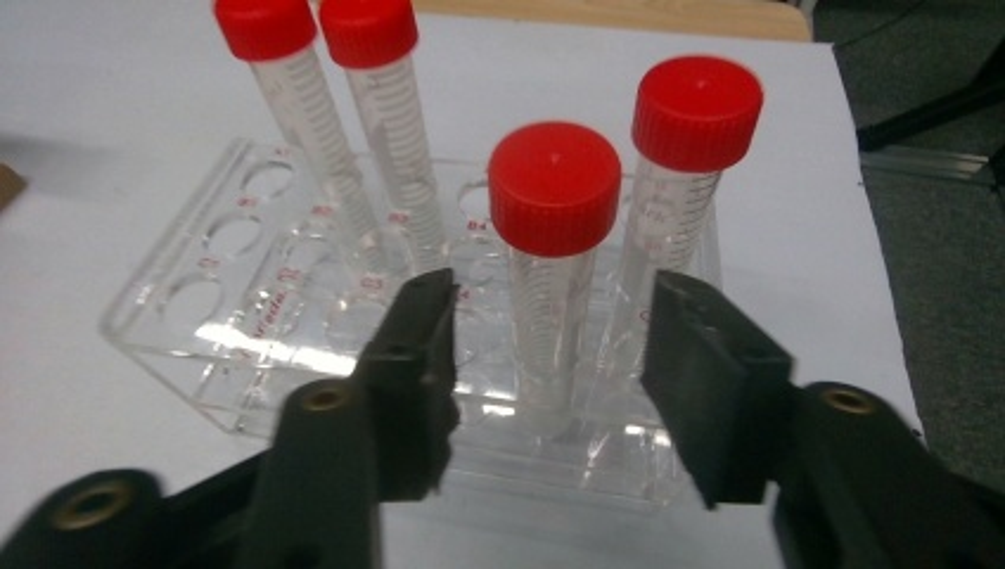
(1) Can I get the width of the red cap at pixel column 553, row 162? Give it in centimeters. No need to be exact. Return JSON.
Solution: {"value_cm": 2}
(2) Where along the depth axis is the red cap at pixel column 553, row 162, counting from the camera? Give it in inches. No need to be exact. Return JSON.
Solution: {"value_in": 3}
